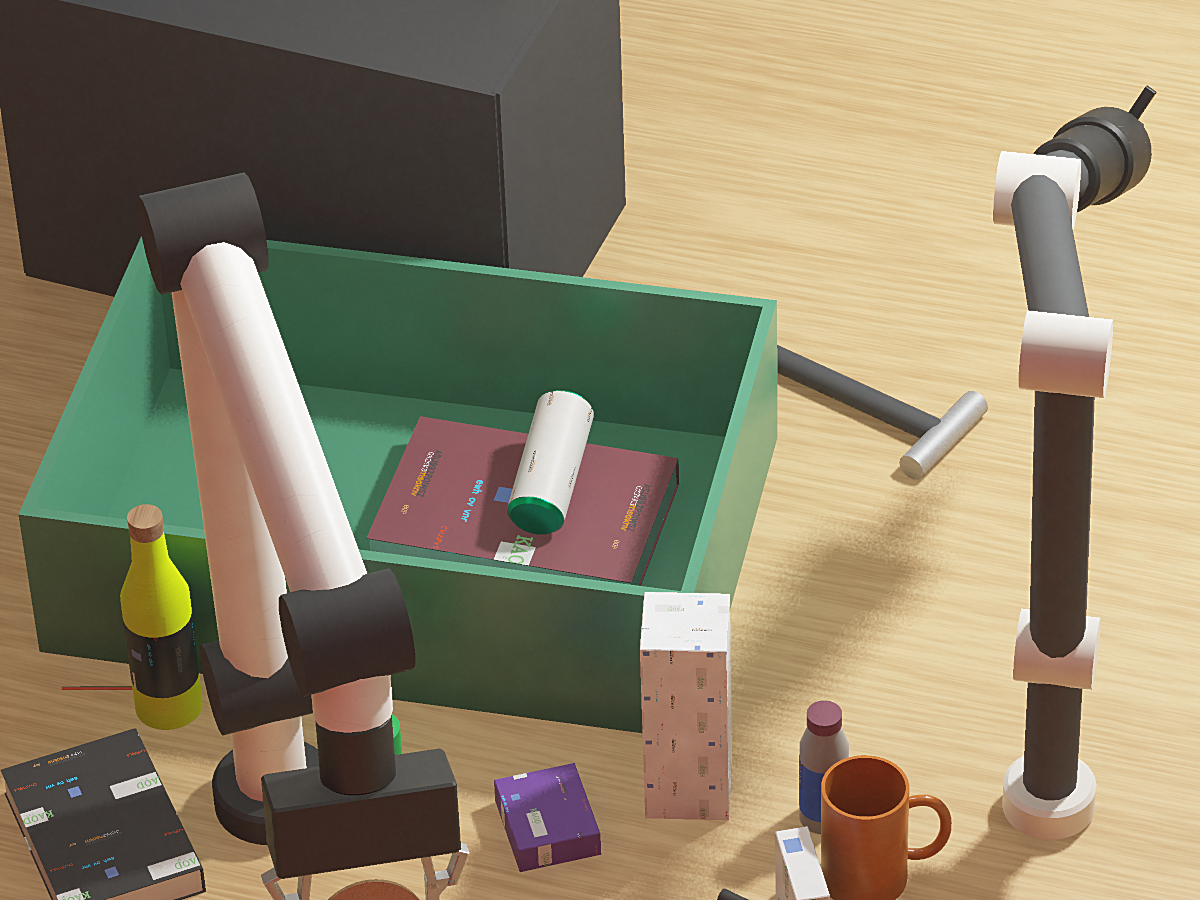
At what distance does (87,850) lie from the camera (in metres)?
4.001

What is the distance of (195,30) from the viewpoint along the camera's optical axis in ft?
14.127

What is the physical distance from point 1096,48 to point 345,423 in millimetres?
933

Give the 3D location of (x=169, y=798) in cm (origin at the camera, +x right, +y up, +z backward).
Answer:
(-37.1, -30.0, -404.5)

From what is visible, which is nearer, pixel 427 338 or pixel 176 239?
pixel 176 239

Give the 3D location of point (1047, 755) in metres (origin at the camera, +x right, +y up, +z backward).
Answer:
(0.378, -0.258, -3.969)

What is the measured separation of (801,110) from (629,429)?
1.674ft

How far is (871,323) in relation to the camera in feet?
14.833

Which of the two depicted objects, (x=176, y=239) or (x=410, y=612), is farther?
(x=410, y=612)

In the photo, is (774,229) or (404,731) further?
(774,229)

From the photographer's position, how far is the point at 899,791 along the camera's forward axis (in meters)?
3.946

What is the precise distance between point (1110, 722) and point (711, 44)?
1.038 metres

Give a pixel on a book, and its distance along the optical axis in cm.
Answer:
(474, 491), 430.9 cm

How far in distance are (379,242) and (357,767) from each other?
92.8 cm

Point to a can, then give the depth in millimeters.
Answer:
(550, 462), 4249 millimeters

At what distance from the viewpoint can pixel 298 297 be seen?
4399 millimetres

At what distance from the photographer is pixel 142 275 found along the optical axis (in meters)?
4.362

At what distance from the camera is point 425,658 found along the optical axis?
412.1 cm

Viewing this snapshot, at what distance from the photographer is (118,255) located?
14.897ft
